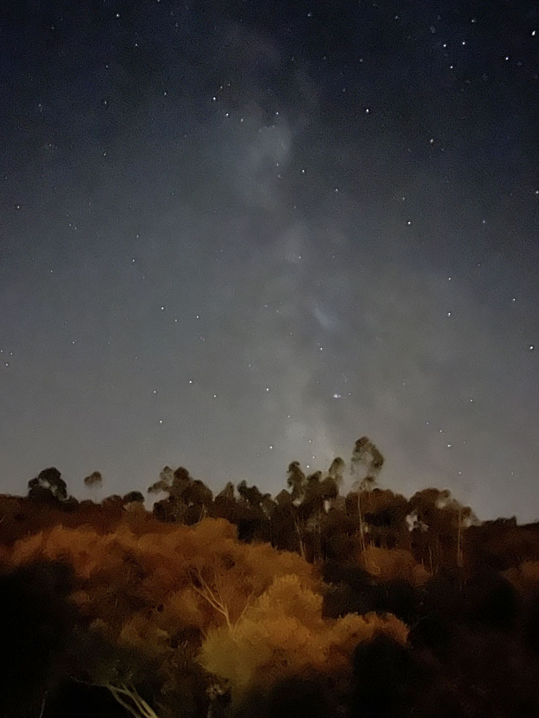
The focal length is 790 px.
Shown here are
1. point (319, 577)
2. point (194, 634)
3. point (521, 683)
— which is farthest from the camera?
point (319, 577)

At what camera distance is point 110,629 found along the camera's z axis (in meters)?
21.1

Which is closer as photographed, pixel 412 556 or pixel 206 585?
pixel 206 585

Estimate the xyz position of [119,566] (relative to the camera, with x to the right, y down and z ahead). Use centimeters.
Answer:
(-459, 636, 2410)

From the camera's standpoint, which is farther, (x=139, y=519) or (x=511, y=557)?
(x=139, y=519)

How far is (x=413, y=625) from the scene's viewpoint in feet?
69.6

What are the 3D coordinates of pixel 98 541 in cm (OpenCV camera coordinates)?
(-566, 605, 2617)

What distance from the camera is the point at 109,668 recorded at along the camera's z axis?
19850mm

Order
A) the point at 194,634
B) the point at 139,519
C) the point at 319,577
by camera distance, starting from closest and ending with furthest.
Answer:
the point at 194,634
the point at 319,577
the point at 139,519

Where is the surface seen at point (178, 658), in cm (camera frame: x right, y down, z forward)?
(-244, 802, 2101)

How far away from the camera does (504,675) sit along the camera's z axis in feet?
61.9

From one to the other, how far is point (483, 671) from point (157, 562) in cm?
1042

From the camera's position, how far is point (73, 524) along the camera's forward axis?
110 feet

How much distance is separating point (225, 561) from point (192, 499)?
1268 cm

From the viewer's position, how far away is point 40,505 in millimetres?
38649

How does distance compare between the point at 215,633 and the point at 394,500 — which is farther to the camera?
the point at 394,500

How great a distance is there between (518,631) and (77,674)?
11.5 meters

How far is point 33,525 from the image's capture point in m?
32.9

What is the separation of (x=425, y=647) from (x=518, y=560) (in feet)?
30.4

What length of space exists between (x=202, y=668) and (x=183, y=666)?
605 millimetres

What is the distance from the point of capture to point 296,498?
37.5 meters

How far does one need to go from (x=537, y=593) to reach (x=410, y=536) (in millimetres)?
12779

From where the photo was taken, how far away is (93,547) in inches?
1002
